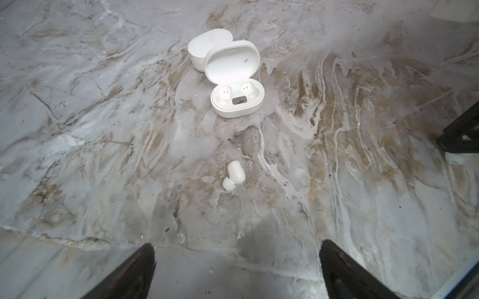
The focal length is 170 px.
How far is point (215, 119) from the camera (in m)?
0.194
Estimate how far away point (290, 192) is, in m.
0.158
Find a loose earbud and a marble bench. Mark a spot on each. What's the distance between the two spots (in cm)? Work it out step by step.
Loose earbud: at (234, 175), depth ≈ 15.4 cm
Marble bench: at (103, 155), depth ≈ 18.3 cm
Offset across the image ≈ 14.4 cm
Depth offset = 18.3 - 15.4 = 2.9 cm
Total distance = √(offset across the image² + depth offset²) = √(14.4² + 2.9²) = 14.7 cm
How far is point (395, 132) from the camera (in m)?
0.176
